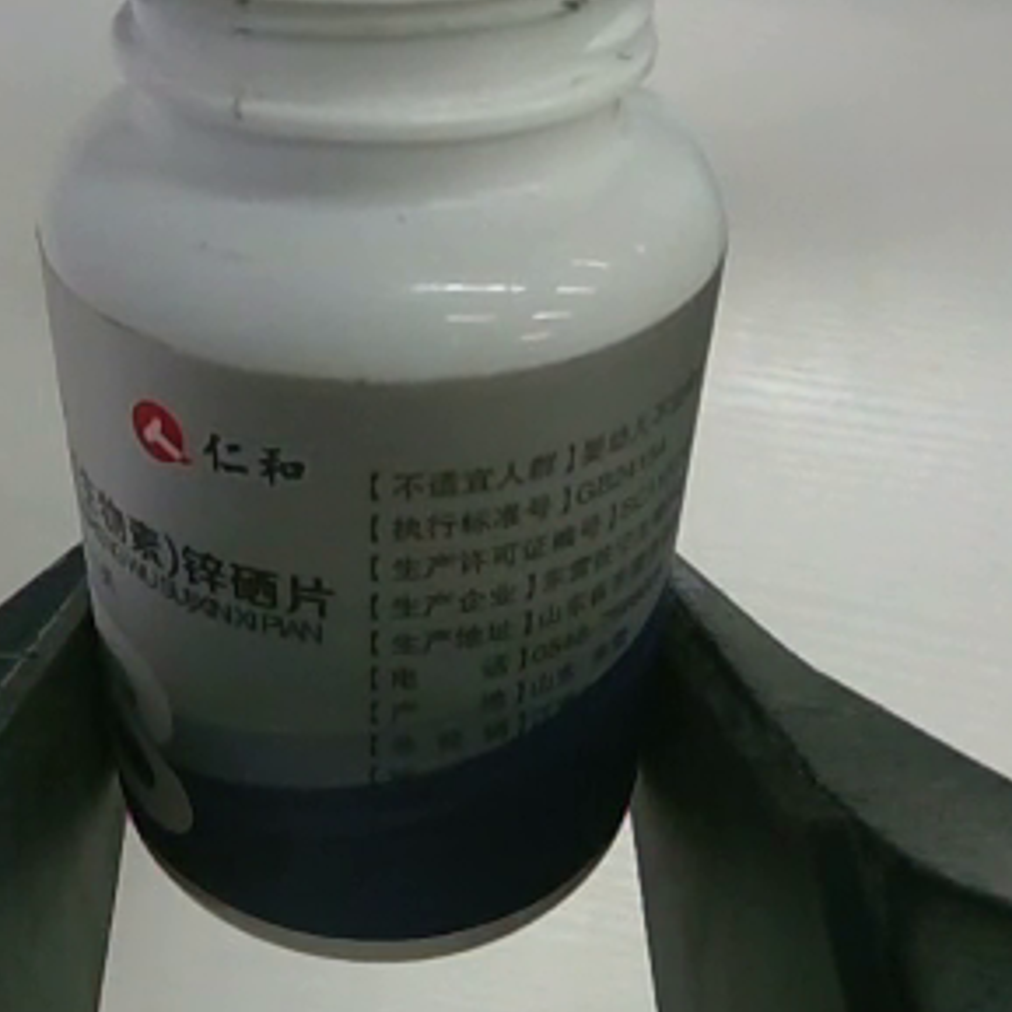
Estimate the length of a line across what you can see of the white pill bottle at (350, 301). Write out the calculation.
Real span: about 4.4 cm
Opposite edges: (50, 301), (712, 301)
Span in pixels = 712 - 50 = 662 px
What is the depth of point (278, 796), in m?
0.102
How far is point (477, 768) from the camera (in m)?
0.100
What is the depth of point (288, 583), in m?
0.090
